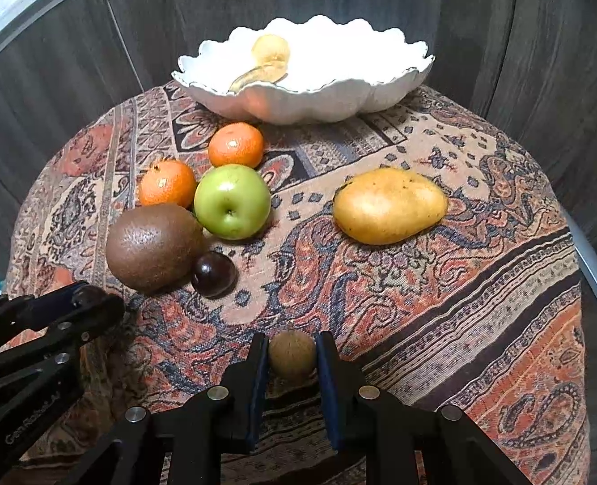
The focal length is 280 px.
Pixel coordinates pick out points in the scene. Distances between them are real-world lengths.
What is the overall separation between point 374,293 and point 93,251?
0.729 ft

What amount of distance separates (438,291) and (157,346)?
0.17 metres

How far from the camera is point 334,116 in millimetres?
212

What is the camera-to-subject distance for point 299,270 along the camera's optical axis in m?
0.17

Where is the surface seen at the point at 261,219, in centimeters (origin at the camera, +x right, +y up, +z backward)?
(-2.2, 1.4, -16.5)

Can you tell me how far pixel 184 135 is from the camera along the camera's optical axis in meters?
0.27

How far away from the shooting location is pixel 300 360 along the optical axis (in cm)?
10.4

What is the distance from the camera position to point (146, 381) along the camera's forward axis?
12.8cm

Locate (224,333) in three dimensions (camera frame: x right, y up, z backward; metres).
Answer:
(-0.042, -0.051, -0.145)

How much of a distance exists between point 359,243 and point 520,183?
0.18 m

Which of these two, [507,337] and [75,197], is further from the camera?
[75,197]

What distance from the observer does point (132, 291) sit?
165 millimetres

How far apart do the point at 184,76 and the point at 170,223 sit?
0.658 ft

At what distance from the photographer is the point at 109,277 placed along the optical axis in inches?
6.79

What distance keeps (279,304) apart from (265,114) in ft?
0.49

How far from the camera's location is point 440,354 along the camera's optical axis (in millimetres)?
128

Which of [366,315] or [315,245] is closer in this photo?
[366,315]

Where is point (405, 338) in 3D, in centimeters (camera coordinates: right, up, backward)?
(5.9, -5.1, -13.6)

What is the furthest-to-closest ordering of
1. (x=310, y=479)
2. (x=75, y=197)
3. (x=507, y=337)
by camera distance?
(x=75, y=197), (x=507, y=337), (x=310, y=479)

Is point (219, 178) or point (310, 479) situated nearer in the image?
point (310, 479)

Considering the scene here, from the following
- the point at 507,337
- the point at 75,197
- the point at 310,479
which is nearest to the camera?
the point at 310,479

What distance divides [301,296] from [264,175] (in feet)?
0.36

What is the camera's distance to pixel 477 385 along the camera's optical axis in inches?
4.50
